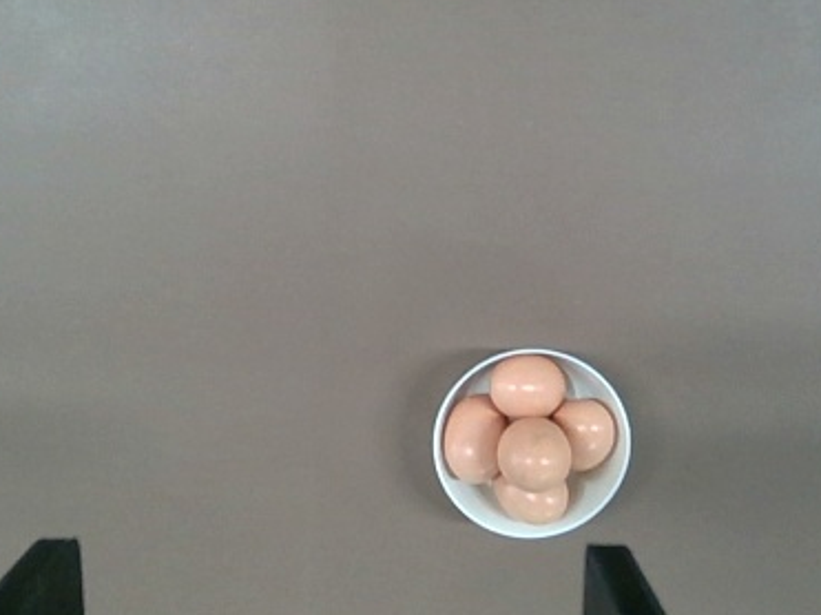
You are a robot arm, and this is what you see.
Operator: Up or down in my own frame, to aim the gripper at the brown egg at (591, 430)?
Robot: Move the gripper down.
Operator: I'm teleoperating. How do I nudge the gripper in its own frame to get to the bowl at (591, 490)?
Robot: You'd move 13.2 cm to the right, 12.5 cm down and 34.1 cm forward.
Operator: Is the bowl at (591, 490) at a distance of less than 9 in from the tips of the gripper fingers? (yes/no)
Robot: no
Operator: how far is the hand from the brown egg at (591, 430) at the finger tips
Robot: Close to 37.1 cm.
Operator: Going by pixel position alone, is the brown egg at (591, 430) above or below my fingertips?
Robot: The brown egg at (591, 430) appears above the fingertips in the camera image.
